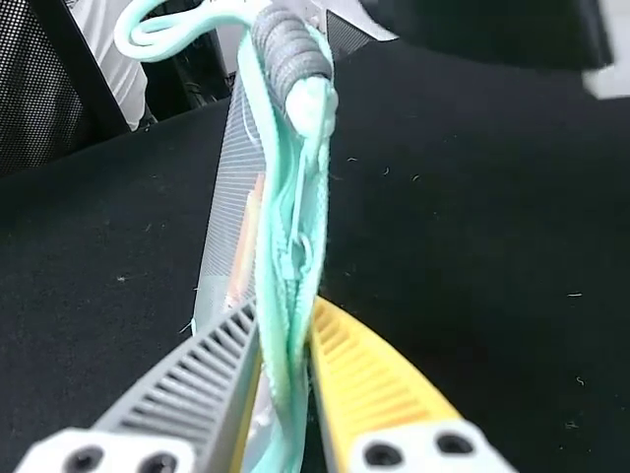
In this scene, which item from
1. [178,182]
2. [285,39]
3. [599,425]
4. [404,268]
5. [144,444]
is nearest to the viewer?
[144,444]

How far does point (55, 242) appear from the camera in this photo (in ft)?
1.425

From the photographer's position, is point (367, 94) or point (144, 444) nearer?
point (144, 444)

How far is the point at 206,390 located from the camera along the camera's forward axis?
0.095 metres

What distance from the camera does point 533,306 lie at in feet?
0.932

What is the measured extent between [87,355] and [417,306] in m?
0.250

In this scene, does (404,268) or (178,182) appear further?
(178,182)

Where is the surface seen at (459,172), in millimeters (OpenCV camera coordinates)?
(120, -51, 369)

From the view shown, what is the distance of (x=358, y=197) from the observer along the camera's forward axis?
1.242 feet

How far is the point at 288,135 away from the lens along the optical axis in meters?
0.124

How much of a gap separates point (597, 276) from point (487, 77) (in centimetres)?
23.7

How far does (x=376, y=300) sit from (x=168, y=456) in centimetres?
24.8

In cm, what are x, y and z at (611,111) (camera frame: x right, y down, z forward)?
(24.9, -10.3, 37.3)

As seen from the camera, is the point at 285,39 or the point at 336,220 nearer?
the point at 285,39

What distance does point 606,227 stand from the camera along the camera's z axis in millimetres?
307

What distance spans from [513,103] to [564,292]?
0.198 metres

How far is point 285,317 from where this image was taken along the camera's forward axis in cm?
11.8

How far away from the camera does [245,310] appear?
4.87 inches

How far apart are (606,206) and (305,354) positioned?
0.293 metres

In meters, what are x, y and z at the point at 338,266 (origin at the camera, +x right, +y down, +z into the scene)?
(0.018, 0.024, 0.338)

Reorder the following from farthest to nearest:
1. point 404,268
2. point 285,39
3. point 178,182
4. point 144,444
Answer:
point 178,182, point 404,268, point 285,39, point 144,444

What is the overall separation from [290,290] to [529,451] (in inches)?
7.61

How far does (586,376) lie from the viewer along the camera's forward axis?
25.1cm
